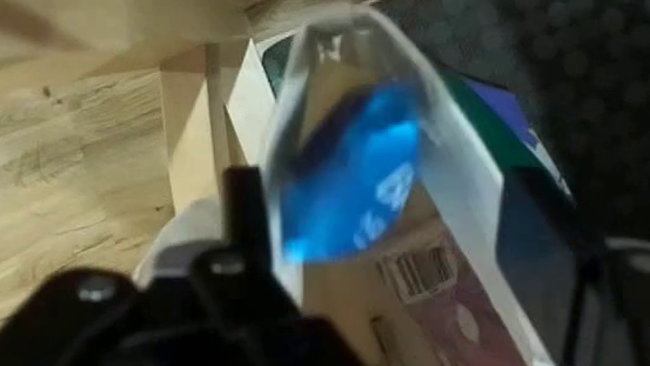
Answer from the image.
[request] I need to know which of point column 200, row 65 and point column 96, row 141 is farther from the camera.
[reply] point column 96, row 141
[request] Let me know the depth of the printed package at column 475, row 326. I need it in millimetres.
[reply] 543
[request] Has point column 75, row 280 got more than 50 millimetres of space between it and the camera?
[reply] yes
[request] Of the two, point column 408, row 142 and point column 457, row 343, which one is farther back?
[reply] point column 457, row 343
[request] Pick the nearer of point column 215, row 77 and point column 513, row 221.
[reply] point column 513, row 221
